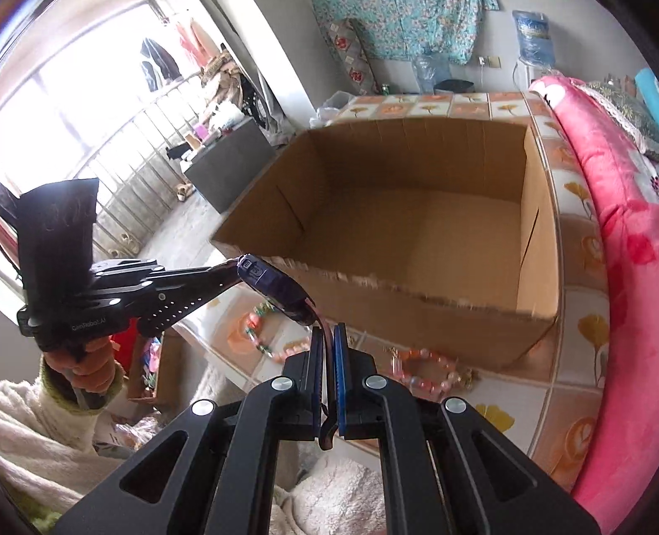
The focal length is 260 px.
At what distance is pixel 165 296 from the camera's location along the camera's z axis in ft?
0.454

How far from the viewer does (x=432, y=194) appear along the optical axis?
0.320 m

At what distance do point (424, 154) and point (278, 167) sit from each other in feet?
0.614

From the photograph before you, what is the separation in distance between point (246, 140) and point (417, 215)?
56.77 inches

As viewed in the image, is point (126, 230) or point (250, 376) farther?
point (126, 230)

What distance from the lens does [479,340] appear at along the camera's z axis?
5.76 inches

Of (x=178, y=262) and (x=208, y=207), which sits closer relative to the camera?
(x=178, y=262)

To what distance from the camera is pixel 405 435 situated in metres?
0.054

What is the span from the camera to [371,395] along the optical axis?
75 mm

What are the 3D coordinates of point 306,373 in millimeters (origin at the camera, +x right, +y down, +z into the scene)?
(-8, 38, 86)

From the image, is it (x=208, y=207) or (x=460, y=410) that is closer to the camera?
(x=460, y=410)

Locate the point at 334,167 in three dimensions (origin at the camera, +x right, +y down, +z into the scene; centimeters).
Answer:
(0.9, -15.5, 37.6)

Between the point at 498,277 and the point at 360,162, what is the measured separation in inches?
9.45

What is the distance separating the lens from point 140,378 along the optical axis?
3.081 feet

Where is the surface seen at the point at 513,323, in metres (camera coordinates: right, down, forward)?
(0.098, 0.029, 0.108)

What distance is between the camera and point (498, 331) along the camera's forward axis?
0.408 feet

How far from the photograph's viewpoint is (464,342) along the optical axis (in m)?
0.160

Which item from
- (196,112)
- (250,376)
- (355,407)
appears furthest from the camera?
(196,112)

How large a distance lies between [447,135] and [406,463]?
0.311 m

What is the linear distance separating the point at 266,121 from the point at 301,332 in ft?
6.611

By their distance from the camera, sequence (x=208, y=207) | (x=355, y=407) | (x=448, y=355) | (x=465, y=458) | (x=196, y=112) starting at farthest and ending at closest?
(x=196, y=112), (x=208, y=207), (x=448, y=355), (x=355, y=407), (x=465, y=458)

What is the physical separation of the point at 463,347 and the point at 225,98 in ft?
6.850

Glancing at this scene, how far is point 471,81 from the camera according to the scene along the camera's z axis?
1.256m
